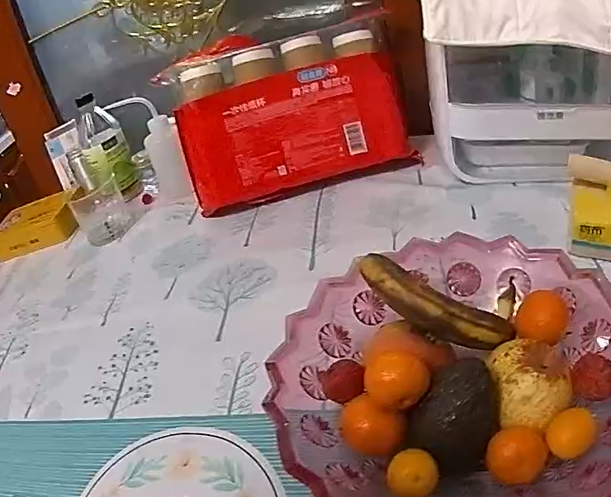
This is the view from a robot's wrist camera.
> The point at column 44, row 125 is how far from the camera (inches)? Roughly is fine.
33
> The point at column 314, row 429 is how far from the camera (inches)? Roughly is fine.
13
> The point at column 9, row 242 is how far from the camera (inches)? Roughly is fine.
31
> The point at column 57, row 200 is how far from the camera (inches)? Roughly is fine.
32
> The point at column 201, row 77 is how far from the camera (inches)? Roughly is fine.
25
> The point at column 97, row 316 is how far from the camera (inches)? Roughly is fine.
22
